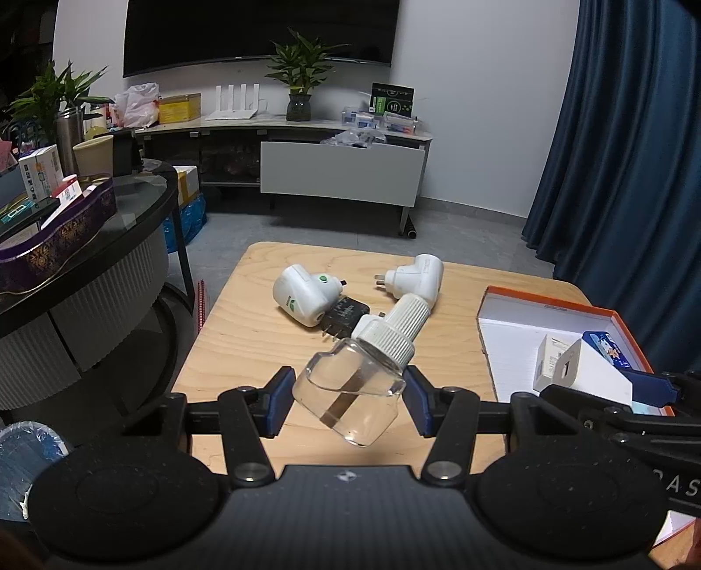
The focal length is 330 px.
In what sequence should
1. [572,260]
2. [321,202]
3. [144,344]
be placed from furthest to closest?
[321,202]
[572,260]
[144,344]

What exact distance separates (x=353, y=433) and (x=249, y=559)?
9.2cm

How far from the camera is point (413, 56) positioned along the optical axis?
1.206 m

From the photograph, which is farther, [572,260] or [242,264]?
[572,260]

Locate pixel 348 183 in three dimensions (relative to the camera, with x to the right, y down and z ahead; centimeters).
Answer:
(-0.2, -43.3, 115.8)

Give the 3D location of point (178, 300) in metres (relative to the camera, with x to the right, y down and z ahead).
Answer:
(-0.522, 0.000, 0.905)

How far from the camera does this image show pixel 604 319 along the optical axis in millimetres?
369

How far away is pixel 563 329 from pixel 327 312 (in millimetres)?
327

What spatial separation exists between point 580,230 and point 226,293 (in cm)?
141.4

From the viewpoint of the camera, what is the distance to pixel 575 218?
3.975 feet

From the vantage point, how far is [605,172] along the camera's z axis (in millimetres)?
955

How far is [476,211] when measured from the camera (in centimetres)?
170.4

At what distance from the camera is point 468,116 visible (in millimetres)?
1375

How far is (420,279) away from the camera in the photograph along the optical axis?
374mm

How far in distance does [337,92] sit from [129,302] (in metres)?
1.352

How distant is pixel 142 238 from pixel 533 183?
73.58 inches

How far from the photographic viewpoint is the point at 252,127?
1.121 meters

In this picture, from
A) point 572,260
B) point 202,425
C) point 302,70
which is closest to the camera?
point 202,425

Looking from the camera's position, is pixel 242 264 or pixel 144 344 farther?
pixel 144 344

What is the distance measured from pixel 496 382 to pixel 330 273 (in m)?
0.254

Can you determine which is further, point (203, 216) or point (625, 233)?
point (203, 216)

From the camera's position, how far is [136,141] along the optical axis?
1.835ft

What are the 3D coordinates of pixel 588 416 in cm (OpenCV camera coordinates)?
(10.2, 4.9, 10.5)
